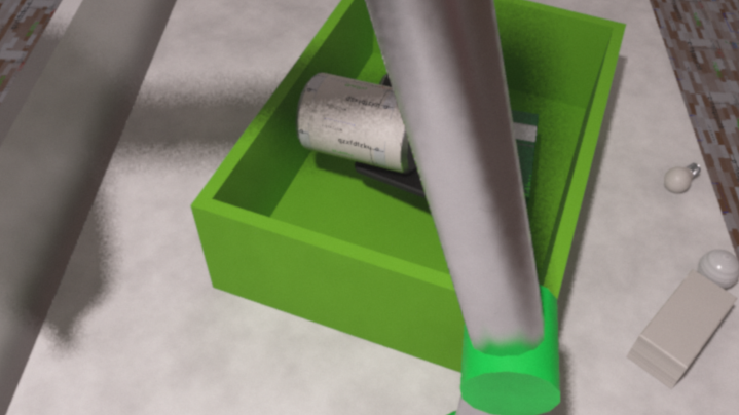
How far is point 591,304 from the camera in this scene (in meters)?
0.67

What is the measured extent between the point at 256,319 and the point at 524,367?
1.090 ft

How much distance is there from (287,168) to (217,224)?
159mm

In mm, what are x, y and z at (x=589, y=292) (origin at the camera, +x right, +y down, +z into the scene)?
(213, 82, 676)

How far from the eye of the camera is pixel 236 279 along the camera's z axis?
64.6cm

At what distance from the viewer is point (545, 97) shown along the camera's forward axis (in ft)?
2.80

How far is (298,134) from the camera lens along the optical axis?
0.66 meters

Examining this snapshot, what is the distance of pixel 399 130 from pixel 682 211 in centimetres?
34.2

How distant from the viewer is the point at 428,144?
27.3cm

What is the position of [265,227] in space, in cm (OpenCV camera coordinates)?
(-8.3, 1.6, 56.9)

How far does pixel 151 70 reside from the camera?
0.88 meters

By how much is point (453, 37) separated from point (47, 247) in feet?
1.90

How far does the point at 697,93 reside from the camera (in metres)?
1.97

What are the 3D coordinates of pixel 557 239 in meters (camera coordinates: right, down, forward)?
(0.152, 0.026, 0.565)

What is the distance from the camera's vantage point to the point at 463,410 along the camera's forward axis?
1.529ft

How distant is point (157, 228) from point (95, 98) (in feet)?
0.58

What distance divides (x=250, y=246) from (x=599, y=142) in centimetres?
43.8

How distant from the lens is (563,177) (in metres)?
0.77
